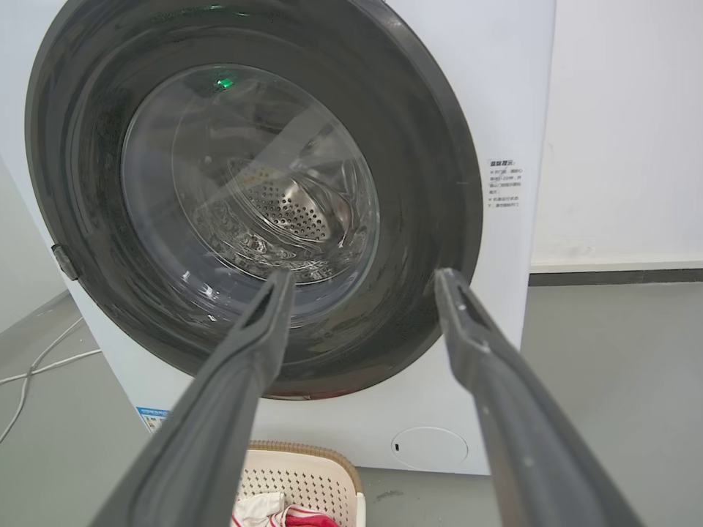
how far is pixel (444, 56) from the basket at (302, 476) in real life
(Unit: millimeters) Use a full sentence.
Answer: The basket at (302, 476) and pixel (444, 56) sit about 567 mm from each other.
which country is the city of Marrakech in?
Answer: Marrakech is in Morocco.
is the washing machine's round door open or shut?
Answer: shut
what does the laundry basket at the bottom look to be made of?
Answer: It looks like it's made of cream-coloured plastic.
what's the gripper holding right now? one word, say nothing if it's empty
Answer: nothing
